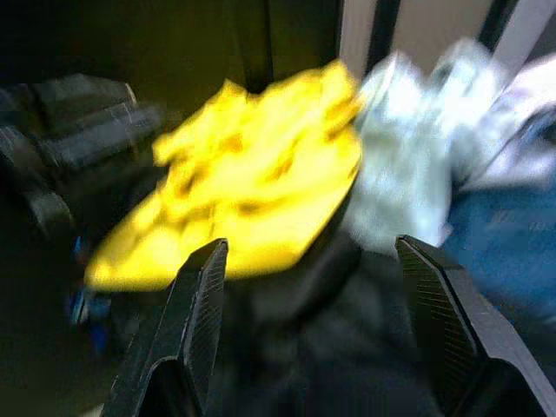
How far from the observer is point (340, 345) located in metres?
0.17

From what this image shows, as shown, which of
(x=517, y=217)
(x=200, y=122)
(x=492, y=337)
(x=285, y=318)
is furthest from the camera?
(x=200, y=122)

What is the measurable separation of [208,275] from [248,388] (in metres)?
0.12

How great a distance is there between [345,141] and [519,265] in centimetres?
13.0

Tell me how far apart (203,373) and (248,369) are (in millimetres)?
114

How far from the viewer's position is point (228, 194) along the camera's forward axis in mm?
194

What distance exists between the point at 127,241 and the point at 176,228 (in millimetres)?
28

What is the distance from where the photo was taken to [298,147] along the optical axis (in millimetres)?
232

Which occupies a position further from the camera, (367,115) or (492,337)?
(367,115)

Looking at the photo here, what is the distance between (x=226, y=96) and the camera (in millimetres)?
331

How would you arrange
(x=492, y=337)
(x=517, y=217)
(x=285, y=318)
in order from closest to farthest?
1. (x=492, y=337)
2. (x=285, y=318)
3. (x=517, y=217)

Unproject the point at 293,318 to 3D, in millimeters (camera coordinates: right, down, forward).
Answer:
(8, 56, 175)

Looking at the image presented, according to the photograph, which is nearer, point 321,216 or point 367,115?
point 321,216

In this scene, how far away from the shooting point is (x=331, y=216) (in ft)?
0.69

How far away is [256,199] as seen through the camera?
0.19 metres

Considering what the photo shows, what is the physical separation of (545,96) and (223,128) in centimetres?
22.5

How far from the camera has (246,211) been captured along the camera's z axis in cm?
19.2

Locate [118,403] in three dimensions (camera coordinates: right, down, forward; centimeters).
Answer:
(-2.8, 3.5, 6.1)

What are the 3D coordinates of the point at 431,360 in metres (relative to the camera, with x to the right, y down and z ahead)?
(0.038, 0.038, 0.087)

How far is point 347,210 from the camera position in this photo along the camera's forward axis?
0.21 metres

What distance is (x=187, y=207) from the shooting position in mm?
194

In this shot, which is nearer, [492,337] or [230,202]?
[492,337]

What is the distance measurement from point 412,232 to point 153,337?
0.532 feet
